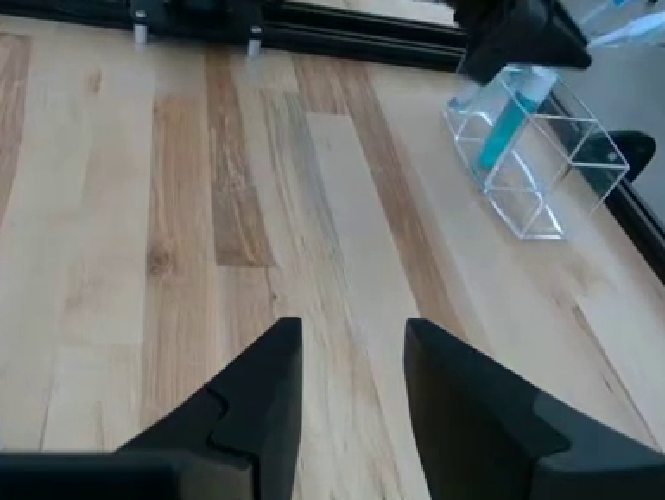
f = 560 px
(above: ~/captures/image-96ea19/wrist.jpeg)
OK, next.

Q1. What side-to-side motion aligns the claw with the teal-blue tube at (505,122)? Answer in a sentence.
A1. My estimate is 160 millimetres to the right.

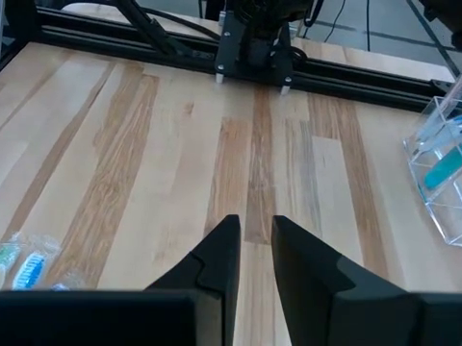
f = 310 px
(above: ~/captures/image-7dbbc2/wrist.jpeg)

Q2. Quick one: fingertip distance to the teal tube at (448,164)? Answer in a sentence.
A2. It measures 387 millimetres.

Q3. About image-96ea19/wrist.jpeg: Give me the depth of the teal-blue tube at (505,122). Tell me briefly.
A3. Roughly 471 millimetres from the viewpoint.

